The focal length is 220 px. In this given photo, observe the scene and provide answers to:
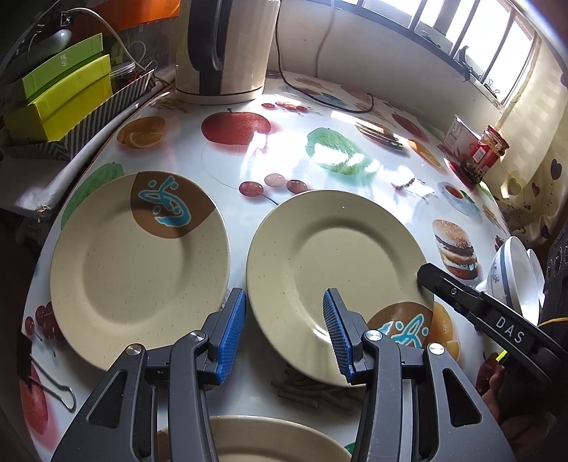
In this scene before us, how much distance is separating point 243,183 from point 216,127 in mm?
99

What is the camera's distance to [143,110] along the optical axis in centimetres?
22.5

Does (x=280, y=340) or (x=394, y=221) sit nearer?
(x=280, y=340)

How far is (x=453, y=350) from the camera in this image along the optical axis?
137 millimetres

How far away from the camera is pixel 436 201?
242 millimetres

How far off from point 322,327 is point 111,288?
143 millimetres

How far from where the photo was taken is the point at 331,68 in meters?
0.400

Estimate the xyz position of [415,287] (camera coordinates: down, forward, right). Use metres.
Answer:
(0.039, 0.145, 0.105)

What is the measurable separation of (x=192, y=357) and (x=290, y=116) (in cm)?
29.2

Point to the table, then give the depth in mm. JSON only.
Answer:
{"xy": [320, 117], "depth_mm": 278}

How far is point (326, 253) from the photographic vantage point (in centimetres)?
15.3

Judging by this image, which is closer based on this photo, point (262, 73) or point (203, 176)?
point (203, 176)

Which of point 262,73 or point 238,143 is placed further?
point 262,73

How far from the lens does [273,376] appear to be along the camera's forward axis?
11.4cm

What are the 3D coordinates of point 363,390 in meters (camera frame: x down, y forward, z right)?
(0.104, 0.116, 0.056)

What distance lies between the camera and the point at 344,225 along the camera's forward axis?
0.542ft

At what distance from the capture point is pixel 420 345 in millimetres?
117

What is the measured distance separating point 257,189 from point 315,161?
0.254 ft
